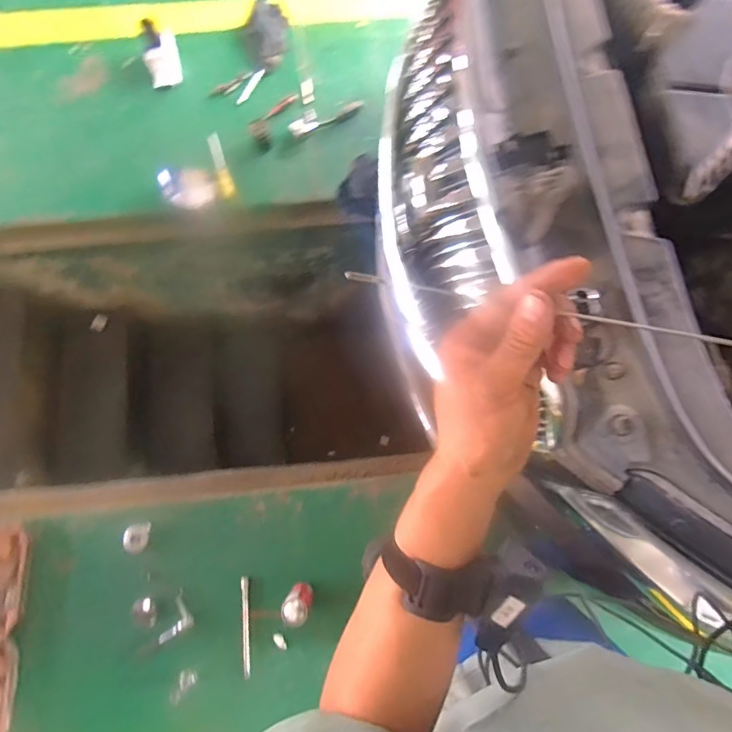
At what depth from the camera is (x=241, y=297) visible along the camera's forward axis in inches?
84.01

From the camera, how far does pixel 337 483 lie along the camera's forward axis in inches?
54.58

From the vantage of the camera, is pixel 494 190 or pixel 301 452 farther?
pixel 301 452

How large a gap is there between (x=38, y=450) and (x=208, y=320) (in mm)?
840

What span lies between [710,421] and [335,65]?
154.7 cm

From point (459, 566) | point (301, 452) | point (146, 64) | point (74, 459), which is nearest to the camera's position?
point (459, 566)

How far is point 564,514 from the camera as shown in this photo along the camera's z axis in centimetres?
81.0

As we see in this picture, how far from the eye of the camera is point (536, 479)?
0.801 meters

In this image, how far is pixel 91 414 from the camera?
201.5 centimetres

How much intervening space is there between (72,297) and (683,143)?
204.9 cm

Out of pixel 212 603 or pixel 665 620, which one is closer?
pixel 665 620

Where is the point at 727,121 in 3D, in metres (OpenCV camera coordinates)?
(0.543, -0.368, 0.711)

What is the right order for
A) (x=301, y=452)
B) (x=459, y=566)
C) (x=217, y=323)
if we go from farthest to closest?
(x=301, y=452)
(x=217, y=323)
(x=459, y=566)

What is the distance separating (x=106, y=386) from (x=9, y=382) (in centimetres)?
34.5

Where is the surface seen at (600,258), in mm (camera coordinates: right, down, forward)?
(357, -164, 720)

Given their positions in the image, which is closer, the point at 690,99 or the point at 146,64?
the point at 690,99

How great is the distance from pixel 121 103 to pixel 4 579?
1.482 metres

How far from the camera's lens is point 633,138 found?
0.730m

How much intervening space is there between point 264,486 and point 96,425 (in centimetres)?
108.7

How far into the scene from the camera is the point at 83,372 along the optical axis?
2028 mm

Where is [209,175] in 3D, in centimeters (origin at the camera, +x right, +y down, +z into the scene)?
(-50.4, -61.4, 153.0)

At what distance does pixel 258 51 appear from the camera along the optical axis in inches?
63.25

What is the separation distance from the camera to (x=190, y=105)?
158.0 cm
